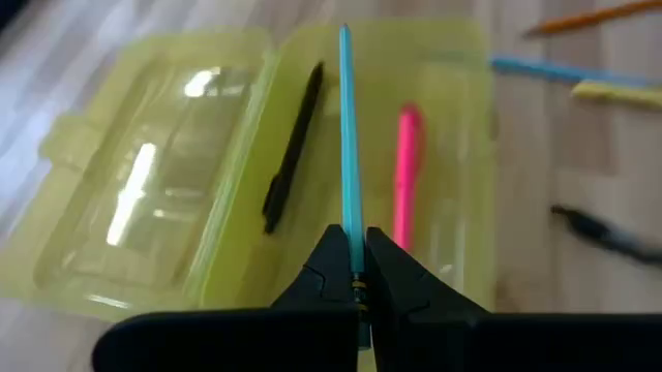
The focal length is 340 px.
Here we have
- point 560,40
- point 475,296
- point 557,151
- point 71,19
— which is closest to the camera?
point 475,296

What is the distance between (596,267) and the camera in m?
0.186

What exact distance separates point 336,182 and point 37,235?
205mm

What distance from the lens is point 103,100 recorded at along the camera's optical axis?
10.62 inches

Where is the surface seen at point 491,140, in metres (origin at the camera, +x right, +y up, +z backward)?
(0.107, 0.033, -0.225)

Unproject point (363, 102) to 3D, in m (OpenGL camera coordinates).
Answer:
(0.022, 0.063, -0.245)

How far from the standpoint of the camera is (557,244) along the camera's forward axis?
0.193m

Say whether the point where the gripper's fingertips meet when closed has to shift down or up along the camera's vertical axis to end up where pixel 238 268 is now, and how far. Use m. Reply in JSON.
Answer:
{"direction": "down", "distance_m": 0.029}

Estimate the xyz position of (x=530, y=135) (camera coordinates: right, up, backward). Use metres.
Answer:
(0.132, 0.036, -0.224)

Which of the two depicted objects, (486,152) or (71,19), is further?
(71,19)

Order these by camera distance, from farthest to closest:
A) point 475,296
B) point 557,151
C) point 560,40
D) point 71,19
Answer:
1. point 71,19
2. point 560,40
3. point 557,151
4. point 475,296

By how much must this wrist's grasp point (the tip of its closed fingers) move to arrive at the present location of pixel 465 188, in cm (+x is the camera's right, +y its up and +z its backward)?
(7.4, 1.9, -10.2)

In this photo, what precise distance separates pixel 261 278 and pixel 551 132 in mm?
212

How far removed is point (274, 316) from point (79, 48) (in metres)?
0.373

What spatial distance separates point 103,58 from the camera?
29.1 centimetres

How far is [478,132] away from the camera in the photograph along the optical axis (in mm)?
228

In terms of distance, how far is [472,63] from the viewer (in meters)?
0.253

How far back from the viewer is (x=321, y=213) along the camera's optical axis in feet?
0.700

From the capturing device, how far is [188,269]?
20.6cm

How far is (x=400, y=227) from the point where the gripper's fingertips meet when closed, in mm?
98

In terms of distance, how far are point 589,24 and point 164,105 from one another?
33.9 cm

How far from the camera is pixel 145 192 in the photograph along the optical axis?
0.231m

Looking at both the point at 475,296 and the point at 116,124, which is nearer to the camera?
the point at 475,296

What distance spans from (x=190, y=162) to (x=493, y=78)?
230mm

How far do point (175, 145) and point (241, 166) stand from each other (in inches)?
2.24

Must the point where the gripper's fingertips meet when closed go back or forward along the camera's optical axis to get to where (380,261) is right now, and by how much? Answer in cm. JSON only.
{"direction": "back", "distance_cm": 2.9}

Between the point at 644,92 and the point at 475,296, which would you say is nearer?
the point at 475,296
